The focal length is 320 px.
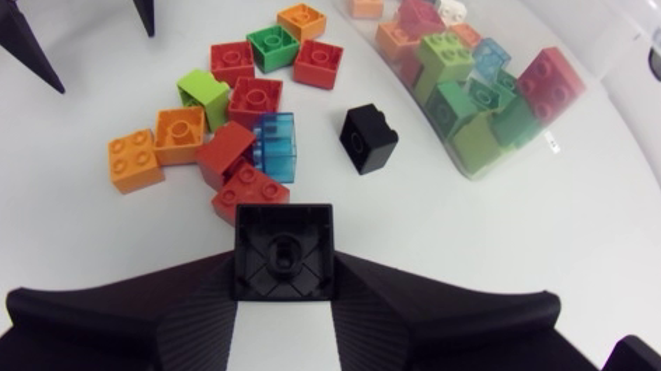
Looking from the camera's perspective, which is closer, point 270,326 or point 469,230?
point 270,326

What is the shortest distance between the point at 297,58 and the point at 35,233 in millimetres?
230

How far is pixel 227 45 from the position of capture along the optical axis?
0.715 feet

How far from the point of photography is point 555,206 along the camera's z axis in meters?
0.226

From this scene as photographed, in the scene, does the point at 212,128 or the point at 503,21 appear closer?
the point at 503,21

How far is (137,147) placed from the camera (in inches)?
6.72

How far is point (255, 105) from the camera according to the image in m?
0.197

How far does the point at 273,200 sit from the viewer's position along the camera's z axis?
169 mm

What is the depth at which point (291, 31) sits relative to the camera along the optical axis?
24.8 centimetres

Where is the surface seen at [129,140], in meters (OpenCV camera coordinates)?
(-0.126, -0.028, 0.172)

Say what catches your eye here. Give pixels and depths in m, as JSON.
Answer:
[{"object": "small black brick", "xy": [284, 249], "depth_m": 0.097}]

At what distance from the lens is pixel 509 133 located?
0.550 feet

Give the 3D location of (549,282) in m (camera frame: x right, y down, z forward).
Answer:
(0.170, 0.074, 0.193)

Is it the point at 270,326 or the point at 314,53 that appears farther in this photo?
the point at 314,53

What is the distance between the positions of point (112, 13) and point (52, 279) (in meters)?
0.297

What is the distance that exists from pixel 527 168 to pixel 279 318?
229 mm

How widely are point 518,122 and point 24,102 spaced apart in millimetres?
401

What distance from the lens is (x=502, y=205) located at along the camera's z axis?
216mm
